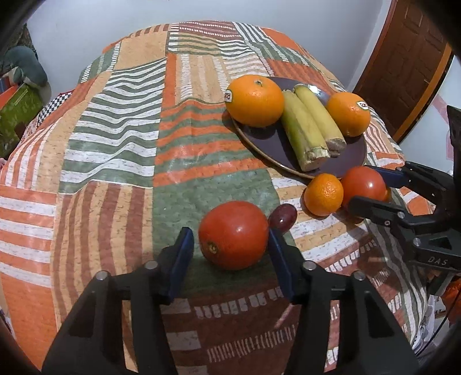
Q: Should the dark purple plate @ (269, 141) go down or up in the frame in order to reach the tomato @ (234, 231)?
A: down
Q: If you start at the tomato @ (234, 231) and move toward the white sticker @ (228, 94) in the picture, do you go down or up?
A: up
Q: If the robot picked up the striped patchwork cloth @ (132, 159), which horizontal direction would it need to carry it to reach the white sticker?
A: right
